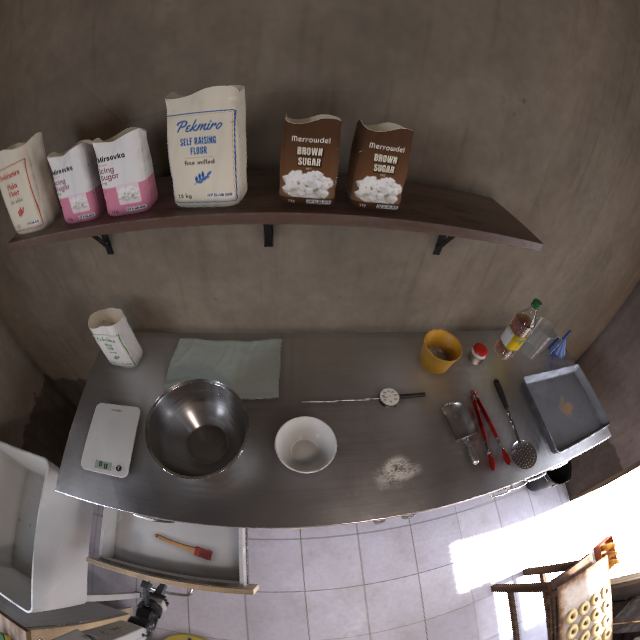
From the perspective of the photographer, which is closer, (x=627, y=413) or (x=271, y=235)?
(x=271, y=235)

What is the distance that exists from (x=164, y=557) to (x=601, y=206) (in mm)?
1950

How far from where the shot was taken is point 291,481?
647 mm

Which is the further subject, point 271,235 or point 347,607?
point 347,607

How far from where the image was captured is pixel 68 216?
388 mm

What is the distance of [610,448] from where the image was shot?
1.052 metres

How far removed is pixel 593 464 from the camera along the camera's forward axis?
1.157m

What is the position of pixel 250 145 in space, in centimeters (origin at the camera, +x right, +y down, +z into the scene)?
(-15.3, -38.3, 55.1)

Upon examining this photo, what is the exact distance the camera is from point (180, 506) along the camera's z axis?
55.9 centimetres

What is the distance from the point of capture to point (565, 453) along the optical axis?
69.1 centimetres

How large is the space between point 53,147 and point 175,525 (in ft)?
3.884

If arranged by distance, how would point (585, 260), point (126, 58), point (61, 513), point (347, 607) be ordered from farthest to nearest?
point (347, 607)
point (585, 260)
point (61, 513)
point (126, 58)

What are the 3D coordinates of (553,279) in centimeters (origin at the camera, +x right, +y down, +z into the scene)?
(94.1, -16.3, 90.7)

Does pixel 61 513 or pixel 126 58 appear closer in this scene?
pixel 126 58

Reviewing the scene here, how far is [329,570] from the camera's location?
1.093 m

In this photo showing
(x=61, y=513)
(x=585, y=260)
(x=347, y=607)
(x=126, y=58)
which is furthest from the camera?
(x=347, y=607)

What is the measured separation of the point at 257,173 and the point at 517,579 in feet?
7.591

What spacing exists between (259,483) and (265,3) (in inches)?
42.04

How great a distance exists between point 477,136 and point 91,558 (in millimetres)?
1627

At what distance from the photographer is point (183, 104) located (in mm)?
311

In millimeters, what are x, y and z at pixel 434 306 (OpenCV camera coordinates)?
(398, -47, 963)

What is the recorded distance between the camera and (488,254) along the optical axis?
0.812 metres

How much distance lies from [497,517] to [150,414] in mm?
1913
